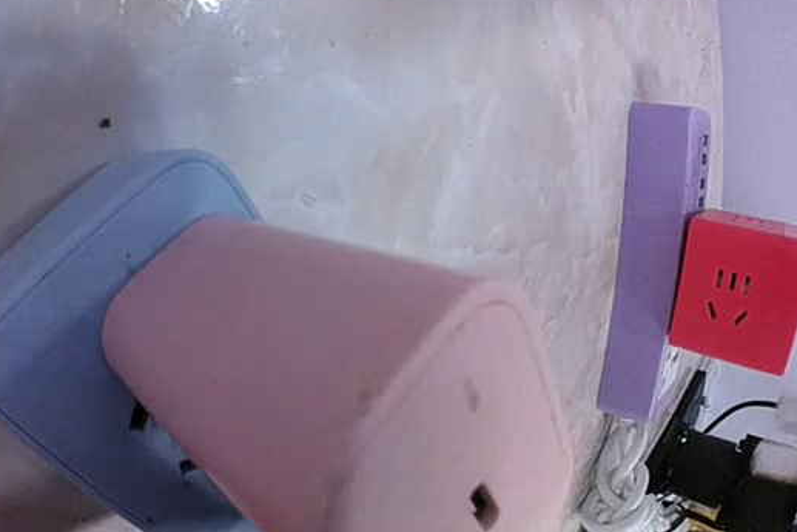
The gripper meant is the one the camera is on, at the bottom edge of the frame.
### Tell me how far into the scene the socket at <45, 326> sits, measured from the camera.
5.7cm.

### Left or right: where is the socket at <45, 326> relative to the jaws?
Left.

### Find: distance between gripper tips and the purple strip at <662, 264>.
19.3cm.

### in the cam frame, jaws up or down toward the socket at <45, 326>
Up.

